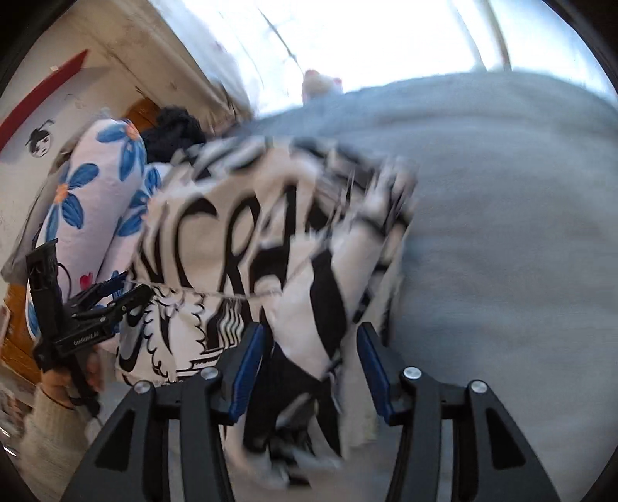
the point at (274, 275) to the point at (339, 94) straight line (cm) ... 68
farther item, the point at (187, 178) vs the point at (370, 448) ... point at (187, 178)
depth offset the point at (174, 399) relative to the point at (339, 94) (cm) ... -52
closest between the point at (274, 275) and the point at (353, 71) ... point at (274, 275)
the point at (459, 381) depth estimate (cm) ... 15
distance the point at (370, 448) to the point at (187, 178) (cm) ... 32
